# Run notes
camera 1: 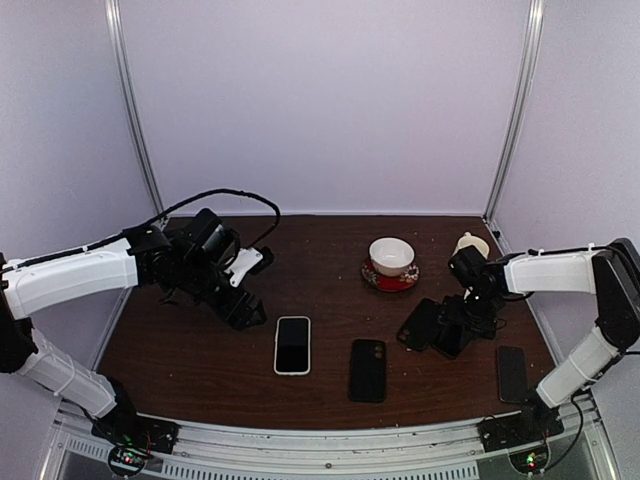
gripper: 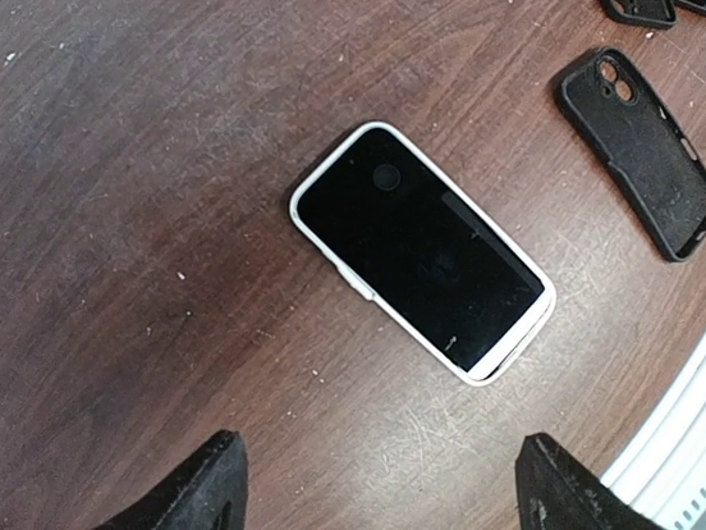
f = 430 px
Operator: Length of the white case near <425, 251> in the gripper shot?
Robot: Around 15.6 centimeters, longest side.
